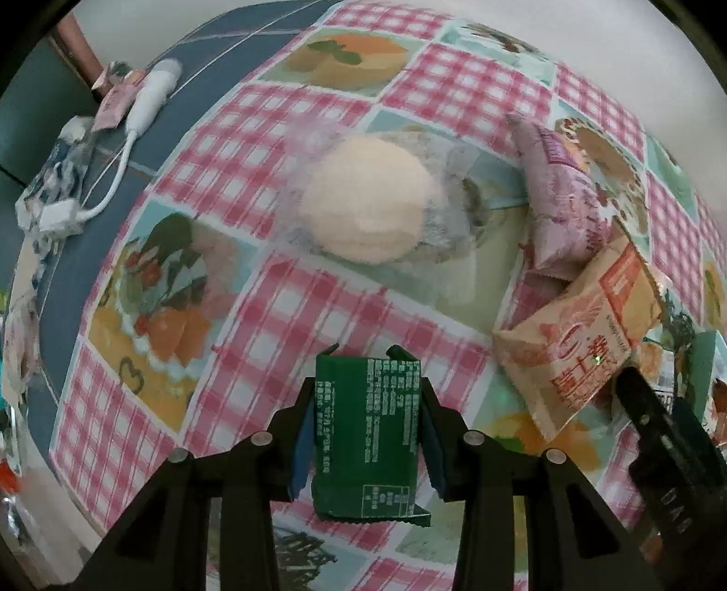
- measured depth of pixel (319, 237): 5 in
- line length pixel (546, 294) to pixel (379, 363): 4 in
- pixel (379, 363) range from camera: 4 in
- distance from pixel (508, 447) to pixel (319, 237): 5 in
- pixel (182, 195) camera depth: 6 in
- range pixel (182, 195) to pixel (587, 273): 9 in
